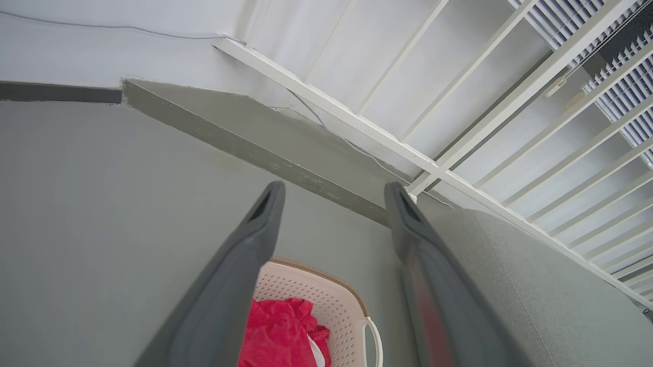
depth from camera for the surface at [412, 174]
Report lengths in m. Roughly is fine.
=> Around 1.16 meters.
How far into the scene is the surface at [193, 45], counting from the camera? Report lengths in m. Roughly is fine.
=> Around 0.66 meters.
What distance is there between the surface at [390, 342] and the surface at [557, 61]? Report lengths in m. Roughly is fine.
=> Around 0.90 meters.
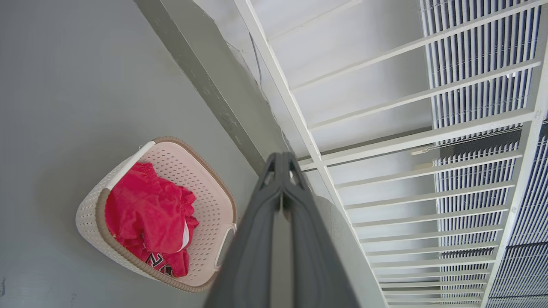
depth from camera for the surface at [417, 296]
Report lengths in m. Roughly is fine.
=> Around 1.57 meters.
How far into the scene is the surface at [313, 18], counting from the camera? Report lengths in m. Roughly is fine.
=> Around 0.68 meters.
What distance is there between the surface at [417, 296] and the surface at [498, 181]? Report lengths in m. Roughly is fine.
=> Around 1.21 meters.
